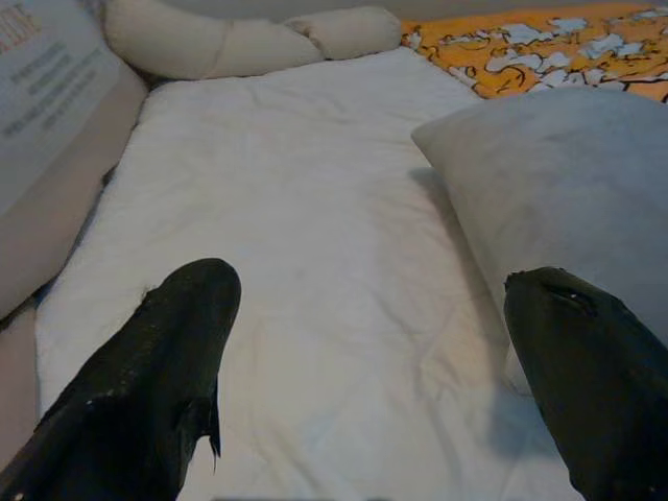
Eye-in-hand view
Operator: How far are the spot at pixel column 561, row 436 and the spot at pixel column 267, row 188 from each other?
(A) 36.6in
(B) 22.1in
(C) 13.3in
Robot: (B) 22.1in
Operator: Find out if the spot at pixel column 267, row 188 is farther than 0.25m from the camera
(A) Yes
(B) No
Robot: (A) Yes
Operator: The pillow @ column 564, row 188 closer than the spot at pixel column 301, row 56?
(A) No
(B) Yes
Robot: (B) Yes
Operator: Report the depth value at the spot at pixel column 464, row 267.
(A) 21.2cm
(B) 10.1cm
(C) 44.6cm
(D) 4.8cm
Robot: (C) 44.6cm
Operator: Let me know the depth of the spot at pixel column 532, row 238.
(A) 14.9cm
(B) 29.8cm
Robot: (B) 29.8cm
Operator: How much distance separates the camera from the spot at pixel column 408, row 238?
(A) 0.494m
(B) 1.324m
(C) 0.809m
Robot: (A) 0.494m
